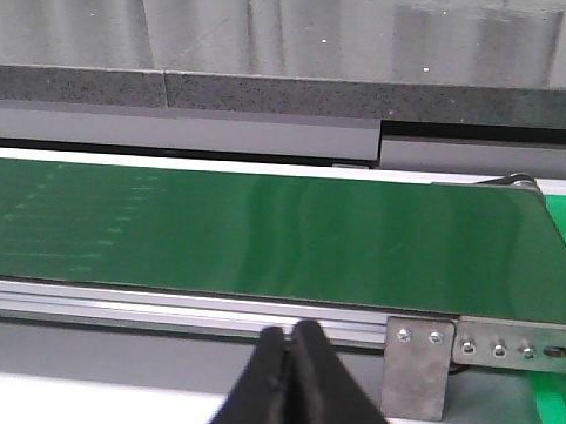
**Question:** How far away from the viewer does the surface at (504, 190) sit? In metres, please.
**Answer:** Roughly 0.403 metres from the viewpoint.

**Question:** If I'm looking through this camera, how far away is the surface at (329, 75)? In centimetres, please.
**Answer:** The surface at (329, 75) sits about 57.8 centimetres away.

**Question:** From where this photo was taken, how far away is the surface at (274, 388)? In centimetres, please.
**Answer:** 8.8 centimetres, roughly.

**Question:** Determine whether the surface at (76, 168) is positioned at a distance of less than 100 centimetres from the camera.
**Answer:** yes

